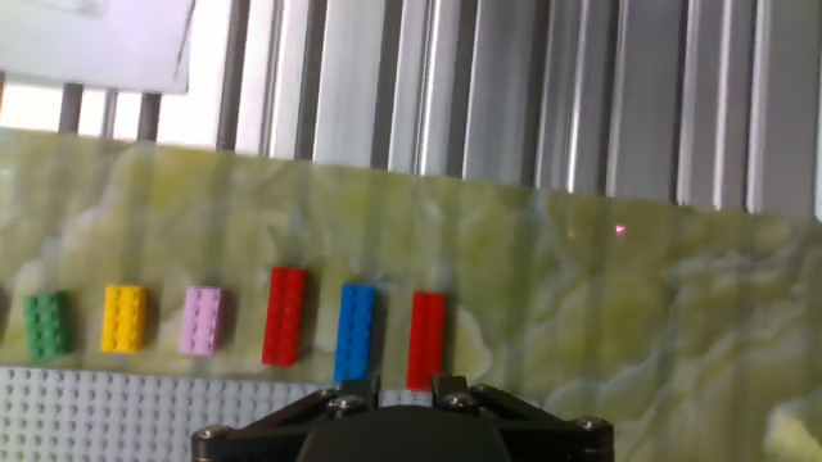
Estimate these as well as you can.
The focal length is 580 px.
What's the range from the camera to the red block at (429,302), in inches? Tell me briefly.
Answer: The camera is separated from the red block at (429,302) by 11.3 in.
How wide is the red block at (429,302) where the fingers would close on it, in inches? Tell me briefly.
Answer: A gripper closing on the red block at (429,302) needs an opening of about 0.6 in.
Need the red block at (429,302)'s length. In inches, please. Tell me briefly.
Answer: The maximum extent of the red block at (429,302) is roughly 1.8 in.
